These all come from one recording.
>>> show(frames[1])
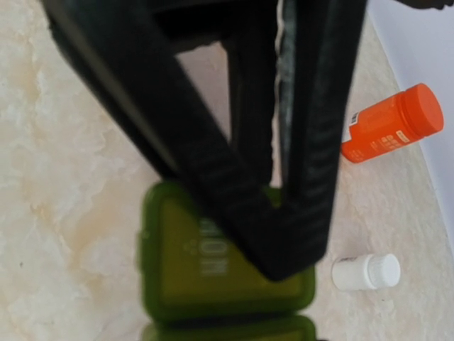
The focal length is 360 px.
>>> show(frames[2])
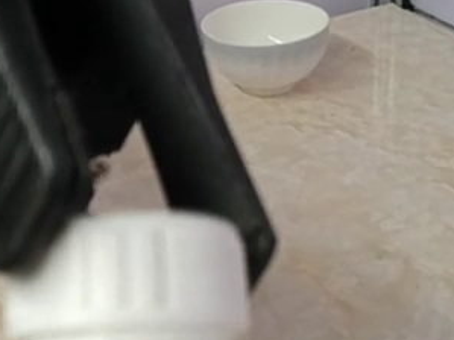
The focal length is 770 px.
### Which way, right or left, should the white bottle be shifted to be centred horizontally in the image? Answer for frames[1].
Left

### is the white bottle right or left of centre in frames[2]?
Left

